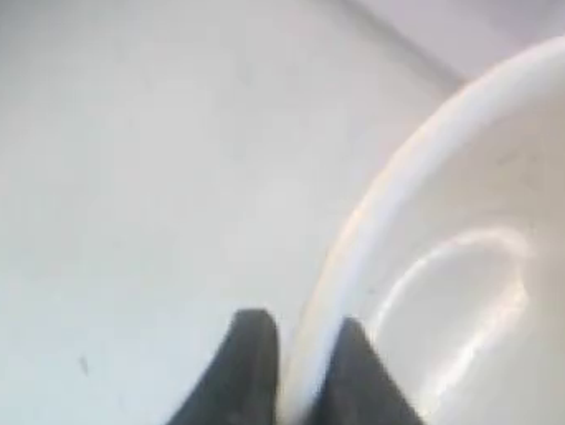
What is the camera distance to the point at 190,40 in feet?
0.993

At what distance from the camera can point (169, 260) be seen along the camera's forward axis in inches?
10.41

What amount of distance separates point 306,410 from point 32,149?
20.1 centimetres

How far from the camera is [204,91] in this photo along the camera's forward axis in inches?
11.64

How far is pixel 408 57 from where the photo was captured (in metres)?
0.323

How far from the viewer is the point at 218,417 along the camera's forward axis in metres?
0.088

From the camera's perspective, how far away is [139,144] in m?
0.280

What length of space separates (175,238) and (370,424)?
0.187 metres

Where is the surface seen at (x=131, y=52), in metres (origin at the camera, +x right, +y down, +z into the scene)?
(-0.055, -0.058, 0.294)

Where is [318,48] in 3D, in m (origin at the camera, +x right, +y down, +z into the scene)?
(0.014, -0.064, 0.316)

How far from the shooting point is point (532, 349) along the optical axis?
0.176 metres

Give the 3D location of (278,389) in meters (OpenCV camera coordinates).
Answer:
(0.000, 0.020, 0.096)

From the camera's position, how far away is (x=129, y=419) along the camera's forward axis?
0.786 ft

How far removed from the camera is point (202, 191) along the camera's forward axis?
0.915ft
